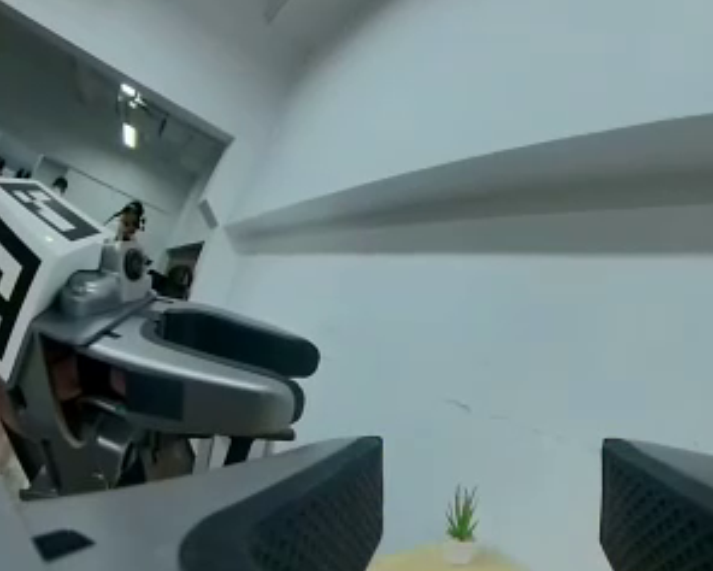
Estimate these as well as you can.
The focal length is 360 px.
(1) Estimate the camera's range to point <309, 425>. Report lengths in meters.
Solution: 1.214 meters
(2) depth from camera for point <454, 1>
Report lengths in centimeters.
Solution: 110.8 centimeters
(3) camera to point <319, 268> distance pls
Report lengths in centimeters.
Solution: 150.3 centimeters
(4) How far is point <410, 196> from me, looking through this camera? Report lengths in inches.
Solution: 40.1 inches
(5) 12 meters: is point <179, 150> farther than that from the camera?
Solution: No
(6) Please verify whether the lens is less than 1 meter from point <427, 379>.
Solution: Yes
